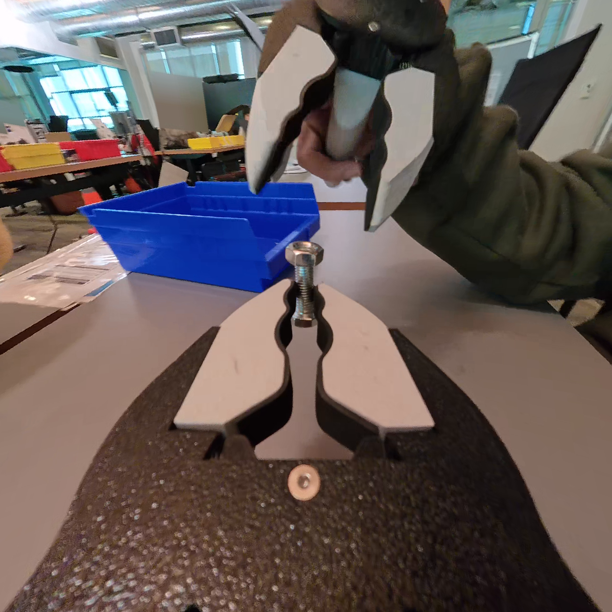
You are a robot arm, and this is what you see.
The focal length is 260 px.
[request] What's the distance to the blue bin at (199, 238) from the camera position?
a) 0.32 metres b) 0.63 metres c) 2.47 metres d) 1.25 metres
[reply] a)
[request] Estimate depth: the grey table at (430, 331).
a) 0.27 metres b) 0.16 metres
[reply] a)
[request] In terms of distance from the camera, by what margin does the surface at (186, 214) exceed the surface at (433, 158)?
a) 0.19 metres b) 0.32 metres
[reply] b)
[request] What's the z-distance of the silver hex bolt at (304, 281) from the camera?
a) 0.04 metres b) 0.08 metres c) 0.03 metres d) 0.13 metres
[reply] d)
